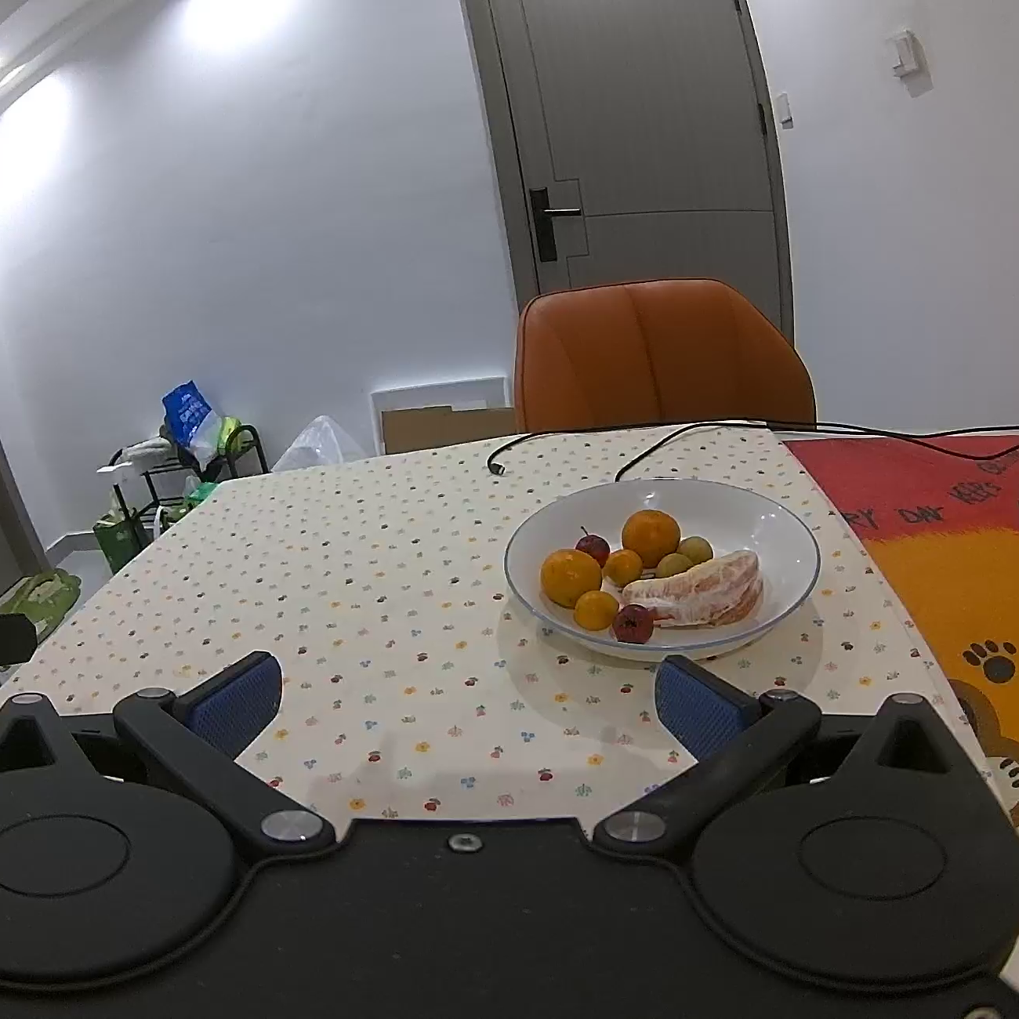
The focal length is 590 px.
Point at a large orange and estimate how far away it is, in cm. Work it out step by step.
Pixel: (650, 532)
Endpoints: (635, 552), (669, 516)
Span in pixels = sqrt((669 - 635)^2 + (552 - 516)^2) = 50 px
Physical span ≈ 3.5 cm
Distance = focal length * physical span / span in pixels = 590 * 3.5 / 50 = 41.3 cm
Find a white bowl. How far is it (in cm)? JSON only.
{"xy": [733, 518], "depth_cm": 40.3}
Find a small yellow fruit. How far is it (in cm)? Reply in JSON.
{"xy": [598, 607], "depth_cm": 34.4}
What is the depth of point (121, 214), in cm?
173.7
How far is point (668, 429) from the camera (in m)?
0.643
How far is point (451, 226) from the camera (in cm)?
166.0
